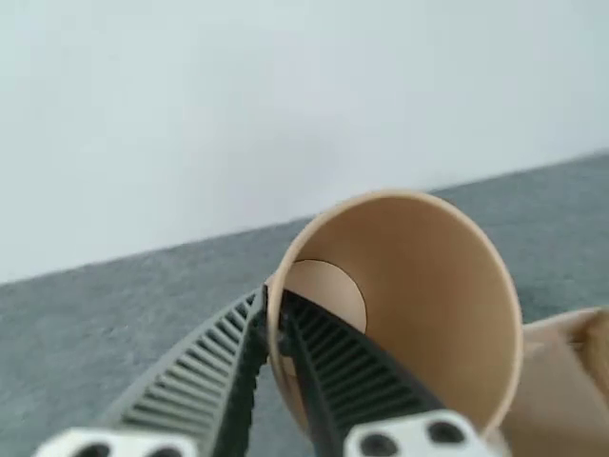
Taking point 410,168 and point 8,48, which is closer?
point 8,48

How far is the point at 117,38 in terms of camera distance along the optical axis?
27.1cm

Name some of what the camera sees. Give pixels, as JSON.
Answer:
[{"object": "paper cup", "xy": [409, 286]}]

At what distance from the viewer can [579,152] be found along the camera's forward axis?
0.543 meters

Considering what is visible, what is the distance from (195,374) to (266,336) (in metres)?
0.027

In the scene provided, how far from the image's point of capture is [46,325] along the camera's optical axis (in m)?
0.360

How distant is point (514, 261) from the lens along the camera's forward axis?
0.447m

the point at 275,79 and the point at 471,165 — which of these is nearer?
the point at 275,79

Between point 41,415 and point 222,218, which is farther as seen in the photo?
point 222,218

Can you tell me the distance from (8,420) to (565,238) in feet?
1.784

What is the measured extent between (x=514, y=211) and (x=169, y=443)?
49.9cm

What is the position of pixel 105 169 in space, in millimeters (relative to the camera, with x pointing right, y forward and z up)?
(-155, 340, 46)

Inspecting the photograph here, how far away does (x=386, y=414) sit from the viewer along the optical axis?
0.083m

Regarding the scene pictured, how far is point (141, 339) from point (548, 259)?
40.7 centimetres

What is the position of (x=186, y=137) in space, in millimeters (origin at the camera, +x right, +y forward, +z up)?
(-92, 342, 72)

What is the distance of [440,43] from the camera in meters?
0.352

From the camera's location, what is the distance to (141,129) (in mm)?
324

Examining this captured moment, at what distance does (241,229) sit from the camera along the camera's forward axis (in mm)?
442
